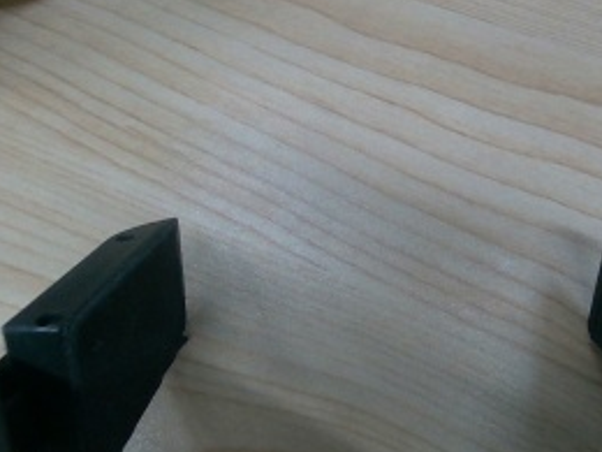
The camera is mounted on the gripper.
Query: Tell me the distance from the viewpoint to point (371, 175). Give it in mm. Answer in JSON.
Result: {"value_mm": 116}
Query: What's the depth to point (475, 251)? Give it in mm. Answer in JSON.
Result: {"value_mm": 106}
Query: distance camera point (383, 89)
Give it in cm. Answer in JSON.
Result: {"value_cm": 12.8}
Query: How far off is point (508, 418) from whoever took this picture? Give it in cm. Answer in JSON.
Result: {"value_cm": 9.0}
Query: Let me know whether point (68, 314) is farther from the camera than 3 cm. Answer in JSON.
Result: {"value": true}
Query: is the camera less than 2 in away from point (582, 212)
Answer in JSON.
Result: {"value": false}
